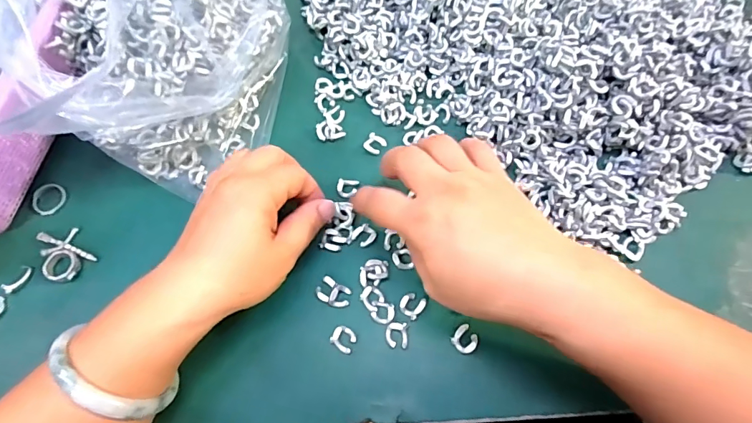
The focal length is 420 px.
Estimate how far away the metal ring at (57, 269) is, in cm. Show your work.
Edge pixels: (41, 266), (82, 266)
True size ≈ 2.8 cm
Size in the image = 82 − 41 = 41 px
Depth = focal length × true size ÷ size in the image = 420 × 2.8 ÷ 41 = 28.7 cm
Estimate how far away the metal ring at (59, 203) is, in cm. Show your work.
Edge pixels: (31, 199), (67, 199)
True size ≈ 2.7 cm
Size in the image = 67 − 31 = 36 px
Depth = focal length × true size ÷ size in the image = 420 × 2.7 ÷ 36 = 31.5 cm
